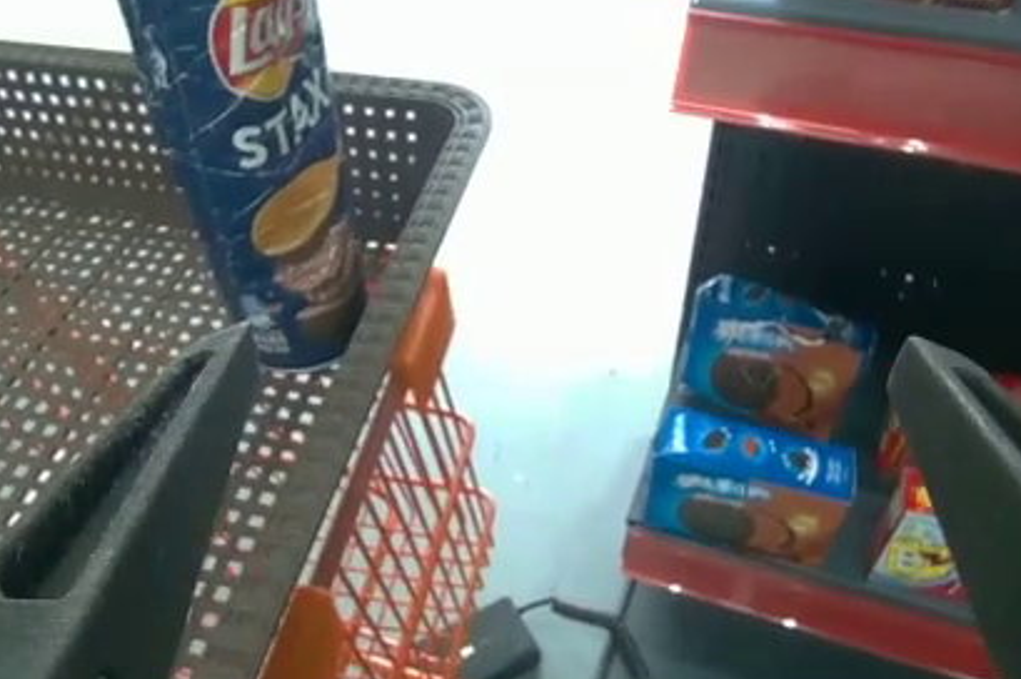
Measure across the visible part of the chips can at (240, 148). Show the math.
Real size ≈ 6.1 cm
Endpoints: (172, 169), (337, 119)
Size in the image = √((337 - 172)² + (169 - 119)²) = 172 px
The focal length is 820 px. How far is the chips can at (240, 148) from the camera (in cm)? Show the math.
Depth = focal length × real size / size in the image = 820 × 6.1 / 172 = 29.1 cm
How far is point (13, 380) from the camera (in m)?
0.372
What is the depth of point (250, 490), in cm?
33.3
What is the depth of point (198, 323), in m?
0.395
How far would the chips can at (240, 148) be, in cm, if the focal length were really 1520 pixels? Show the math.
Depth = focal length × real size / size in the image = 1520 × 6.1 / 172 = 53.9 cm
